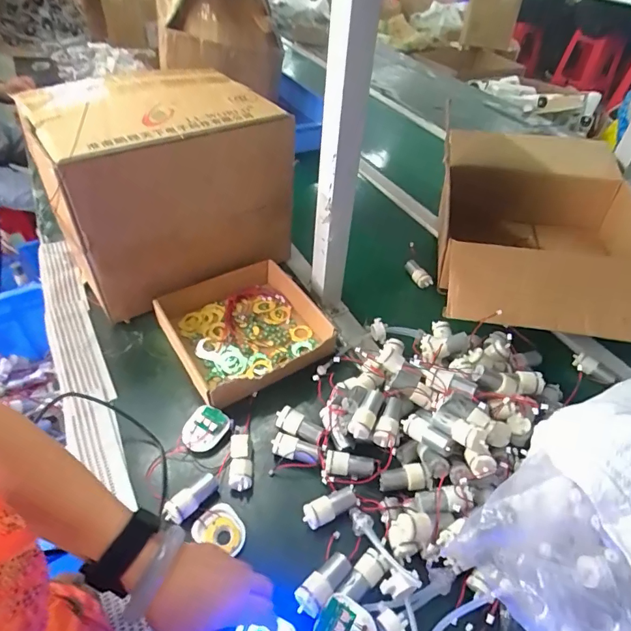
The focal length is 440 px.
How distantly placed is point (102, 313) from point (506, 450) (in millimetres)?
632

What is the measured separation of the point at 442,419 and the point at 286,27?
218.8cm

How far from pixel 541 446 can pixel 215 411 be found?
0.39m

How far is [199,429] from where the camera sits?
0.57 m

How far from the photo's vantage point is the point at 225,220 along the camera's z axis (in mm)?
836

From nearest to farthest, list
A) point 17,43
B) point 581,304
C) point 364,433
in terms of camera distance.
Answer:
point 364,433, point 581,304, point 17,43

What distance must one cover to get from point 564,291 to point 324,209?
0.39m

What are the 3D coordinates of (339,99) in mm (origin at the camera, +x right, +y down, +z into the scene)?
(28, -258, 529)

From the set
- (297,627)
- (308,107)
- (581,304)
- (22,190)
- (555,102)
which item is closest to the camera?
(297,627)

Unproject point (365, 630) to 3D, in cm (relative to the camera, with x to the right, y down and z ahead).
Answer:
(4.8, 30.1, 42.4)

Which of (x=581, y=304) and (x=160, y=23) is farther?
(x=160, y=23)

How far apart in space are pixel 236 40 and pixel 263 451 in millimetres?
960

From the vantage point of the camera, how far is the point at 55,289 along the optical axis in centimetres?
76.2

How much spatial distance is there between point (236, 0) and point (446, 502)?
4.524ft

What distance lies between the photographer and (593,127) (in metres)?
2.04

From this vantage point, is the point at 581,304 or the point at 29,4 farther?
the point at 29,4

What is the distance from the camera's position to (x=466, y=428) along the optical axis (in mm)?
495

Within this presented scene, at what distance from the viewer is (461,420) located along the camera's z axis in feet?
1.65

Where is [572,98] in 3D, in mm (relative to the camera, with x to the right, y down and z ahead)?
(1123, -949, 1933)

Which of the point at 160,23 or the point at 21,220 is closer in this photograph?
the point at 160,23

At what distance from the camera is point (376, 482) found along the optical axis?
21.58 inches

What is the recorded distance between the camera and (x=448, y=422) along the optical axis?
20.06 inches

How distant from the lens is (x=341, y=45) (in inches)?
18.91
